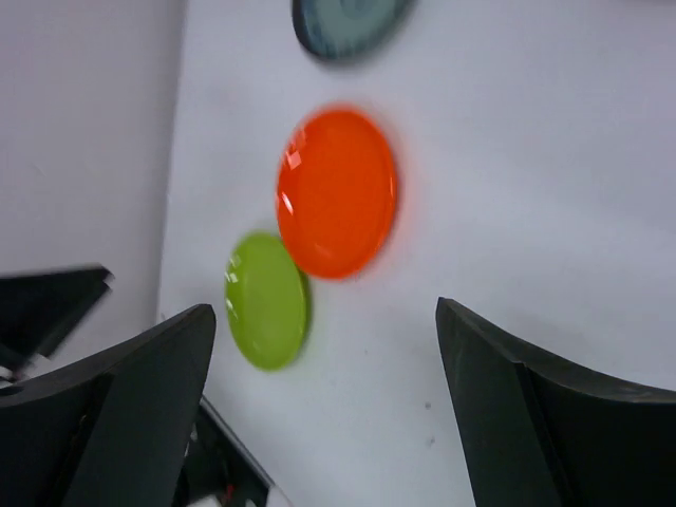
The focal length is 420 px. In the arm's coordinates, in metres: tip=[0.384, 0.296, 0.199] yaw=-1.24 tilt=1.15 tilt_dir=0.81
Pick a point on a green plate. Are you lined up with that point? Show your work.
Green plate: pixel (266, 300)
Spot straight below the gripper: (518, 297)
Offset right in the picture ~ -0.271 m
Offset up in the picture ~ -0.006 m
Picture right, in the arm's axes = (cos(yaw), sin(yaw)) = (cos(-1.24), sin(-1.24)) = (0.325, -0.946)
Picture up, in the arm's axes = (-sin(yaw), cos(yaw)) = (0.946, 0.325)
Move = offset right * picture right + offset up * picture up = -0.271 * (0.325, -0.946) + (-0.006) * (0.946, 0.325) = (-0.094, 0.254) m
New position = tip + move = (0.384, 0.296) + (-0.094, 0.254) = (0.290, 0.550) m
Length of the move = sqrt((-0.094)**2 + 0.254**2) = 0.271 m
Lined up (within 0.02 m)? 0.271 >= 0.02, so no
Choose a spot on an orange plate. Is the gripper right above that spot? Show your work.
Orange plate: pixel (336, 185)
Spot straight below the gripper: (518, 297)
Offset right in the picture ~ -0.153 m
Offset up in the picture ~ 0.097 m
Picture right, in the arm's axes = (cos(yaw), sin(yaw)) = (cos(-1.24), sin(-1.24)) = (0.325, -0.946)
Picture up, in the arm's axes = (-sin(yaw), cos(yaw)) = (0.946, 0.325)
Move = offset right * picture right + offset up * picture up = -0.153 * (0.325, -0.946) + 0.097 * (0.946, 0.325) = (0.042, 0.176) m
New position = tip + move = (0.384, 0.296) + (0.042, 0.176) = (0.426, 0.472) m
Length of the move = sqrt(0.042**2 + 0.176**2) = 0.181 m
Lined up (within 0.02 m)? 0.181 >= 0.02, so no
